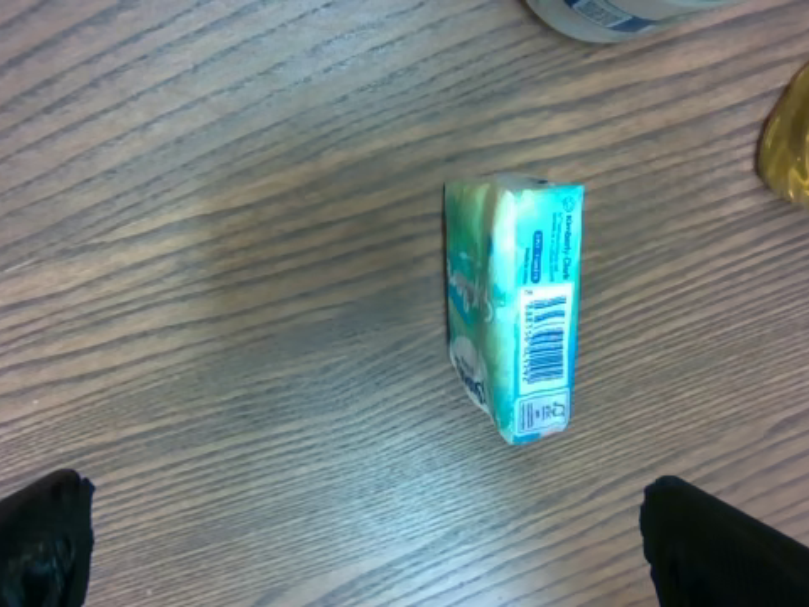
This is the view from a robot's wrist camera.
Question: The green packet is the goal: which vertical direction on screen gets the barcode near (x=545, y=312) there?
Answer: up

Question: Is the barcode too wide to fit between the fingers when they open to 30 mm? Write 1 for yes and 0 for no.
Answer: 0

